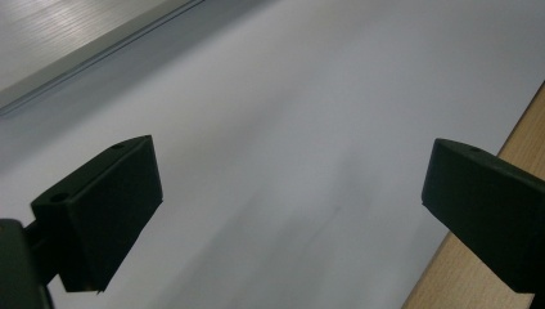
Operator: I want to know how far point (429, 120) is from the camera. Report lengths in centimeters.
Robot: 16.6
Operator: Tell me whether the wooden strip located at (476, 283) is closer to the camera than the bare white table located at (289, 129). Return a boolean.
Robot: true
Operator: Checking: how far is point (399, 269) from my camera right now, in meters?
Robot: 0.122
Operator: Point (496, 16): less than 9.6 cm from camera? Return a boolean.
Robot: false
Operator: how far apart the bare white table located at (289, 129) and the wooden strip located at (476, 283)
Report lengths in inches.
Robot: 4.5
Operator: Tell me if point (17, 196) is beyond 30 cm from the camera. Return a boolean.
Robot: false
